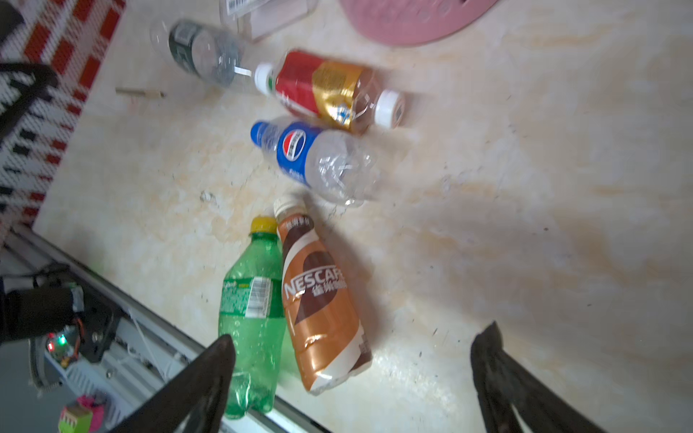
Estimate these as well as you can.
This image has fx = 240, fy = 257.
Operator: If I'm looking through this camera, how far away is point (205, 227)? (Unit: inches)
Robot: 12.3 inches.
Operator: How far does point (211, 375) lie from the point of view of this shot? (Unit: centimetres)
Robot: It's about 8.0 centimetres away.
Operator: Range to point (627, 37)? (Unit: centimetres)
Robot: Point (627, 37) sits about 20.3 centimetres away.
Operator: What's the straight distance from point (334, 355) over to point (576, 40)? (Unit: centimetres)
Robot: Just about 32.2 centimetres.
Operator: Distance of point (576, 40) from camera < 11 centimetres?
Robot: No.
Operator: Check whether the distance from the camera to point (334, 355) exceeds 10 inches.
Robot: No.
